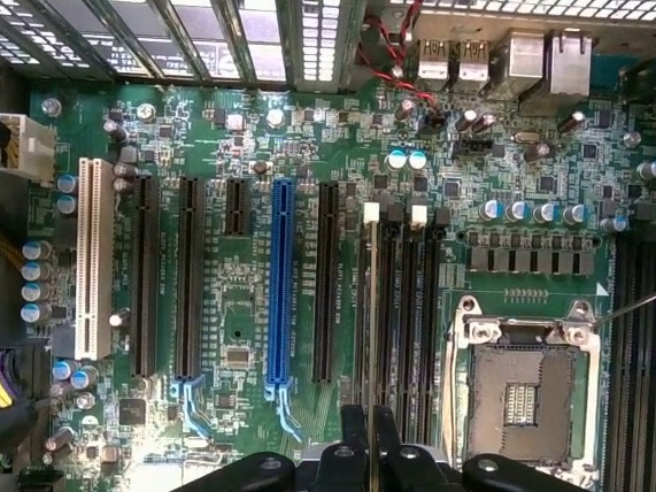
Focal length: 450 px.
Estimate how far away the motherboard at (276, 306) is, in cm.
20.6
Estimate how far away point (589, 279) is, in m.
0.215
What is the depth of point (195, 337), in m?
0.203
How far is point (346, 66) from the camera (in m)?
0.182
